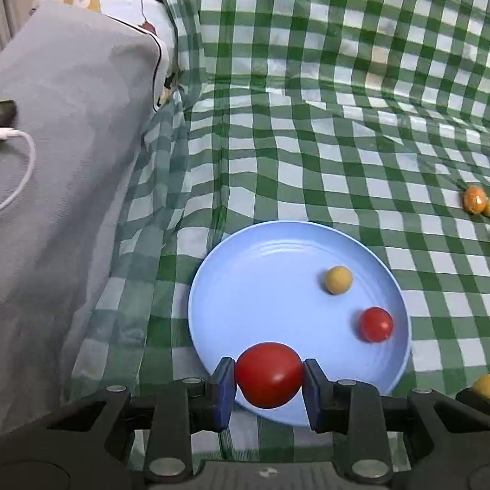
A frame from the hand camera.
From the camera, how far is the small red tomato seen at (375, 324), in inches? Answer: Roughly 11.8 in.
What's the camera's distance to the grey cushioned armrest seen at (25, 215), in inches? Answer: Roughly 7.5 in.
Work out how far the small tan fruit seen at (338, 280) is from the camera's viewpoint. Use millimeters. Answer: That's 321 mm.
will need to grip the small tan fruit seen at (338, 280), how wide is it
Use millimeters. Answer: Looks like 30 mm.
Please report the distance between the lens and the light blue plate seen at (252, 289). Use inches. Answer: About 12.5 in from the camera.
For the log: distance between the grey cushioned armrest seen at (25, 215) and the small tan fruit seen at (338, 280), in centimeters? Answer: They're about 27.0 cm apart.
